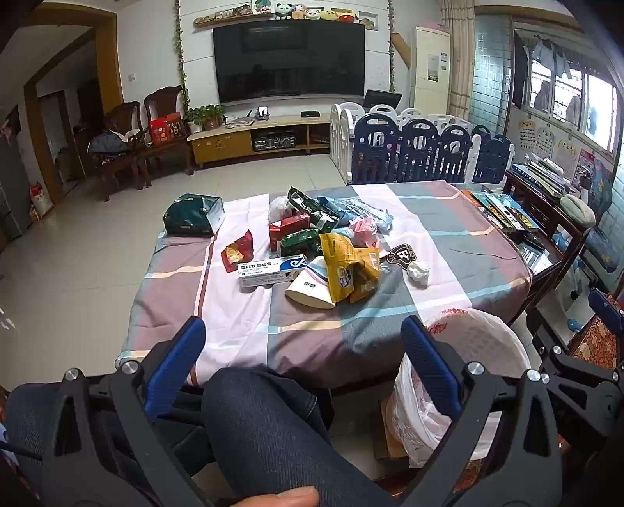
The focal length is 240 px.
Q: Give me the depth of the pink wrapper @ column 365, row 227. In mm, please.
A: 492mm
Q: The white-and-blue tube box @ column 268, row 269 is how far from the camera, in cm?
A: 45.3cm
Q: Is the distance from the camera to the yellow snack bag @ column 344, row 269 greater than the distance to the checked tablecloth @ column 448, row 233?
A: no
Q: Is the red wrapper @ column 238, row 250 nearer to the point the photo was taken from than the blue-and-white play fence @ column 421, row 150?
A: yes
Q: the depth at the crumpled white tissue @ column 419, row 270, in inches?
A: 17.0in
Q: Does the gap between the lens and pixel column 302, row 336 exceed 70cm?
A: no
